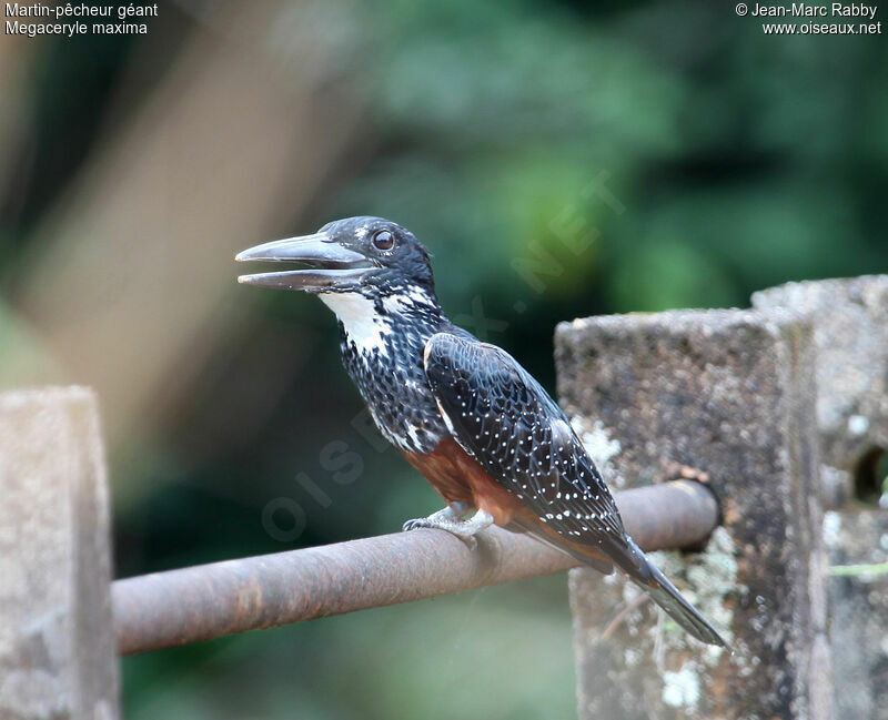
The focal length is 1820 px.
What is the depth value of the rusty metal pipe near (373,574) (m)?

About 1.22 m.

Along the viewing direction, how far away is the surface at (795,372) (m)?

About 1.55 m.

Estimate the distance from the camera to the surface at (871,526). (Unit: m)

About 1.75 m.

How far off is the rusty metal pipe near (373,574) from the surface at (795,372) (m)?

About 0.49 m.

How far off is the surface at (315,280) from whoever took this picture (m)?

About 1.56 m.

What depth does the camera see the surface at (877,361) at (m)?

About 1.76 m.

